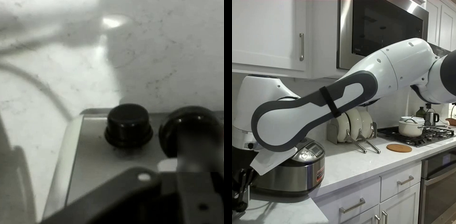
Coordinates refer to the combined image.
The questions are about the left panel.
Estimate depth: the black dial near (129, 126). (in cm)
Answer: Around 20.1 cm
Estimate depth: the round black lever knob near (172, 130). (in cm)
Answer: Around 17.4 cm
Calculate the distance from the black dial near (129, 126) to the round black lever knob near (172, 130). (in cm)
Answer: Around 3.5 cm
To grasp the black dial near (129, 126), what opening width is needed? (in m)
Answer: Around 0.027 m
